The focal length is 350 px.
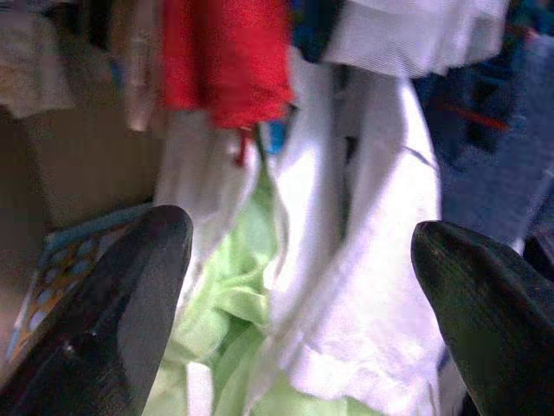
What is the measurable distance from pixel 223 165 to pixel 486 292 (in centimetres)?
17.2

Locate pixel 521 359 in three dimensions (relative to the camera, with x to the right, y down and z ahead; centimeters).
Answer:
(4.2, 2.6, 6.1)

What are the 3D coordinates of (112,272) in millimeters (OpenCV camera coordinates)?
(-32, 12, 66)

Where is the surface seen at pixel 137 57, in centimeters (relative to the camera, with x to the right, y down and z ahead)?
(-5.5, -5.7, 13.4)

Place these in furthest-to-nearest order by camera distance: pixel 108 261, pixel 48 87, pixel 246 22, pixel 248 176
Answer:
1. pixel 48 87
2. pixel 248 176
3. pixel 246 22
4. pixel 108 261

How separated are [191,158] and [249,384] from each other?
17.1 cm

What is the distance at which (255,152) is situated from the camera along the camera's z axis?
0.20m

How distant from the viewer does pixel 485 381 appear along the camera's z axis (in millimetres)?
72

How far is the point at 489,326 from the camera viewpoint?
0.227 ft

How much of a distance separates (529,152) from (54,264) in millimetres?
653

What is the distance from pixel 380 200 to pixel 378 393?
0.13 meters

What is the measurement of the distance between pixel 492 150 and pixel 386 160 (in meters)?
0.14

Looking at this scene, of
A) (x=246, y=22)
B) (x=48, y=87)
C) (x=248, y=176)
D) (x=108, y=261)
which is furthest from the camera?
(x=48, y=87)

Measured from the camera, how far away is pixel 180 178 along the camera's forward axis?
24.1cm

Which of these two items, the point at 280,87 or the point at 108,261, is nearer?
the point at 108,261

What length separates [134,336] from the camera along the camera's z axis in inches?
2.58

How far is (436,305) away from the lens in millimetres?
91

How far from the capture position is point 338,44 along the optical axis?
15.3 cm

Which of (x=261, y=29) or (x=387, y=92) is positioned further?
(x=387, y=92)

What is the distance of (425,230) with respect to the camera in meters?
0.10

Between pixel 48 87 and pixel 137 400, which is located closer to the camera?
pixel 137 400

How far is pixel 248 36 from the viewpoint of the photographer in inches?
4.42

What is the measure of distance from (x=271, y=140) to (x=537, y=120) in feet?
0.65
